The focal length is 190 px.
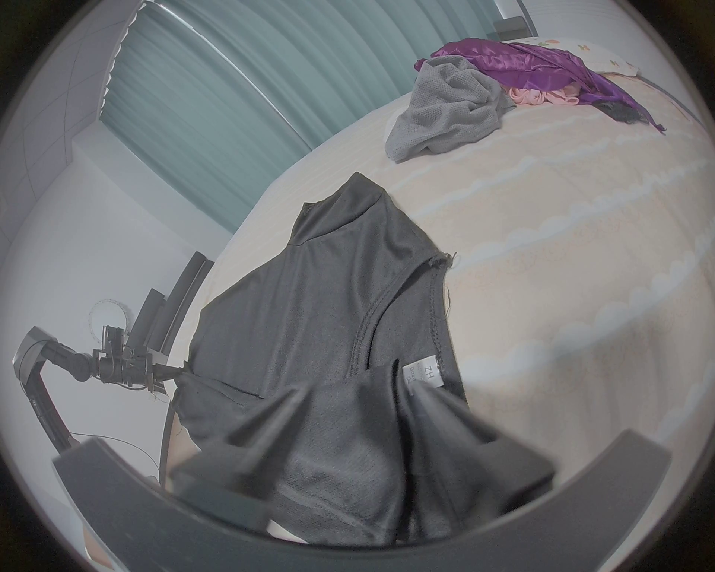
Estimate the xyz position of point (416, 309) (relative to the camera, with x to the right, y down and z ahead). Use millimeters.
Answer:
(41, 16, 131)

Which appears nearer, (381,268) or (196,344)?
(381,268)

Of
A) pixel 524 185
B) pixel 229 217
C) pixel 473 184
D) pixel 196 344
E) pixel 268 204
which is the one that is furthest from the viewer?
pixel 229 217

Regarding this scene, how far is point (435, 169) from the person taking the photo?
0.688 feet

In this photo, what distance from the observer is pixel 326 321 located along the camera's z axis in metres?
0.174

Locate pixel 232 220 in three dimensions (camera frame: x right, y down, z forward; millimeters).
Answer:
(-1565, -823, 2082)

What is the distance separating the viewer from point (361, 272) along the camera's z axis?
175 millimetres

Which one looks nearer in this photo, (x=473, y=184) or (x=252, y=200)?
(x=473, y=184)

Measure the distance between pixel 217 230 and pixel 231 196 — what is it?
0.540m

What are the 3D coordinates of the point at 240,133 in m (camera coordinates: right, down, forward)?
(-0.984, -1.280, 1.191)

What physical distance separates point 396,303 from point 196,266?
8.263 feet

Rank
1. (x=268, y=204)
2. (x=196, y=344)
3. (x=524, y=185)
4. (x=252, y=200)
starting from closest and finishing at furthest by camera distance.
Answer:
(x=524, y=185) < (x=196, y=344) < (x=268, y=204) < (x=252, y=200)

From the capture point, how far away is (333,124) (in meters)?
1.133

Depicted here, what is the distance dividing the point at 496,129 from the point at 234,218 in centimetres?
260.4

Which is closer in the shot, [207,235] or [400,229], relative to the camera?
[400,229]

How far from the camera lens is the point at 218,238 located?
2.054 meters

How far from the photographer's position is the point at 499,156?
6.28 inches

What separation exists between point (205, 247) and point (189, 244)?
0.644 feet

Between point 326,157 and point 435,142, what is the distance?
537 millimetres

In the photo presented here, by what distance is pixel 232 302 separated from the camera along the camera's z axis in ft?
1.175

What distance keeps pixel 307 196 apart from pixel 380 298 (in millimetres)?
400

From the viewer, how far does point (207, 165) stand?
1.431 m

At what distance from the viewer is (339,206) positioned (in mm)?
256
